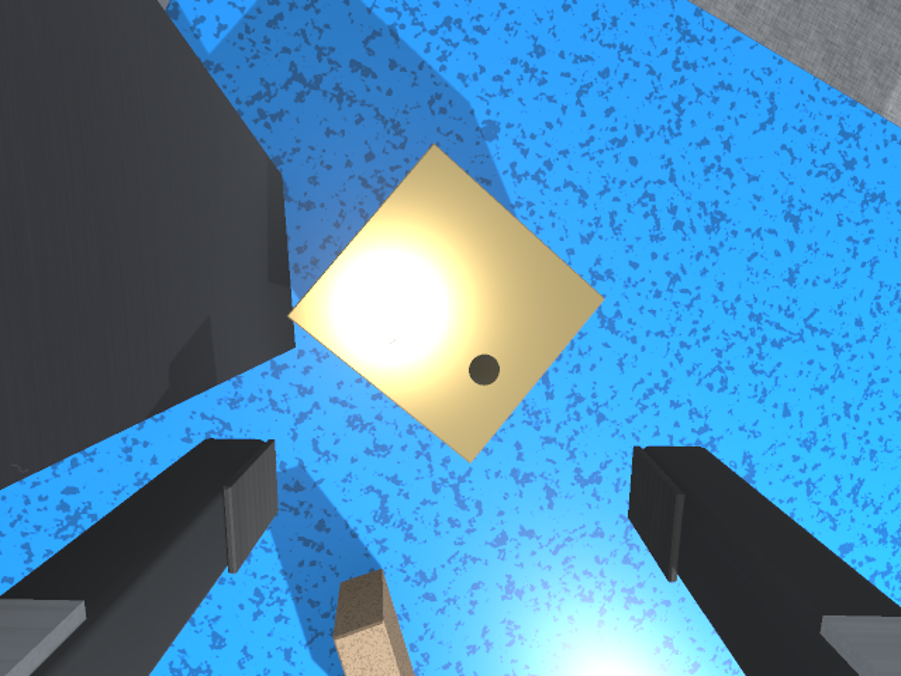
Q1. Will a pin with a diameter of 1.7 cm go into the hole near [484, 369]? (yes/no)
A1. no

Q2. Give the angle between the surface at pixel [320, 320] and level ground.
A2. approx. 0°

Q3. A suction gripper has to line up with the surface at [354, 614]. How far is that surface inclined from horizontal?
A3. approx. 90°

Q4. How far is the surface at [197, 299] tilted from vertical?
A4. approx. 0°

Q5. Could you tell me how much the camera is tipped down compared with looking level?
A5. approx. 81°

